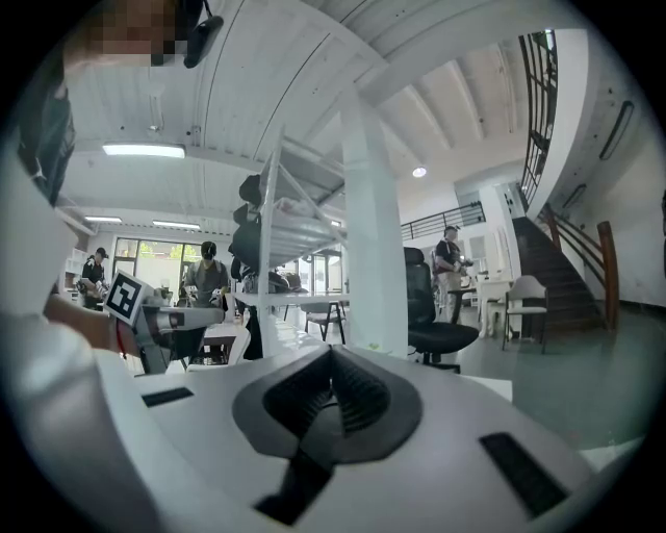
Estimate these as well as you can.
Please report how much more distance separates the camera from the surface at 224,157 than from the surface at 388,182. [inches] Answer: 27.3 inches
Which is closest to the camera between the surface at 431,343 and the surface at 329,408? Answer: the surface at 329,408
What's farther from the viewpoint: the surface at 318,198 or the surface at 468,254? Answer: the surface at 468,254
